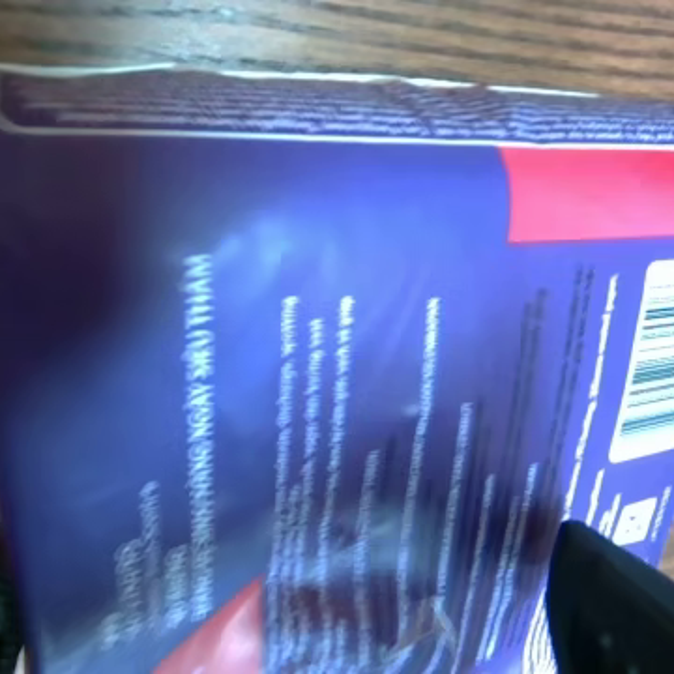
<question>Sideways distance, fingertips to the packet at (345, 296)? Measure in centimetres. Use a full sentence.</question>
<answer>The lateral shift required before the jaws line up with the packet at (345, 296) is 0.8 cm right.</answer>
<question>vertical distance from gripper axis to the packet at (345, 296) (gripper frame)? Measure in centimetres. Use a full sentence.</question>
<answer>In the eye-in-hand camera, the up/down gap between the gripper's aim and the packet at (345, 296) is 4.6 cm up.</answer>
